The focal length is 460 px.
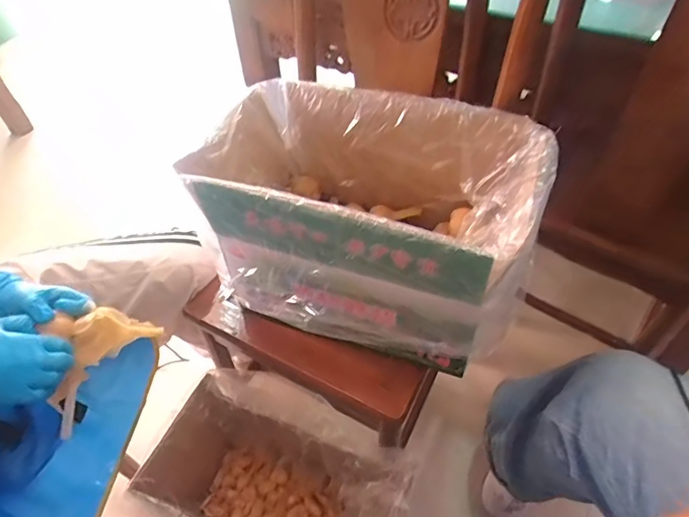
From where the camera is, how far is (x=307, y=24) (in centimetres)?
69.3

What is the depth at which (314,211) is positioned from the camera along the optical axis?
0.511m

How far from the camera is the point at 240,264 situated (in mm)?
644

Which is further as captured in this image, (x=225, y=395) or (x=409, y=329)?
(x=225, y=395)

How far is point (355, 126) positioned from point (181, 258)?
1.094 ft

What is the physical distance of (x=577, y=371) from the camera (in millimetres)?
598

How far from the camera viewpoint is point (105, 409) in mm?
705

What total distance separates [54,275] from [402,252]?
495 millimetres

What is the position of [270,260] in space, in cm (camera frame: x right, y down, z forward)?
(-9.7, 0.3, 61.1)

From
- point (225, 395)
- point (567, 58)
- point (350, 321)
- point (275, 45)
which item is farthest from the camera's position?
point (275, 45)

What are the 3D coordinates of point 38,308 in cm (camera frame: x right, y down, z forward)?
(-32.9, 5.4, 49.8)

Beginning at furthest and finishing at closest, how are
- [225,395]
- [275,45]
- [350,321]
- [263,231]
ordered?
[275,45], [225,395], [350,321], [263,231]

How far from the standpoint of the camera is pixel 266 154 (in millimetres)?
687

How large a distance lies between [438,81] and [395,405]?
545 millimetres

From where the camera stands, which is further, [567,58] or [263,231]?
[567,58]

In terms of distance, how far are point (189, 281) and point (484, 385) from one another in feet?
2.098

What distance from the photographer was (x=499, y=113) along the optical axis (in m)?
0.592

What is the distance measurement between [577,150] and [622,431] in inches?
20.01

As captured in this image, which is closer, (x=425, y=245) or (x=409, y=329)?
(x=425, y=245)

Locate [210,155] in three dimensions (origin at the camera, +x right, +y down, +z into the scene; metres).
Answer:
(-0.173, -0.133, 0.599)

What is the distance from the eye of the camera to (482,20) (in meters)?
0.704

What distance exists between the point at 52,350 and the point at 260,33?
687mm

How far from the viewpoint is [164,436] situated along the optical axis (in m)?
0.742
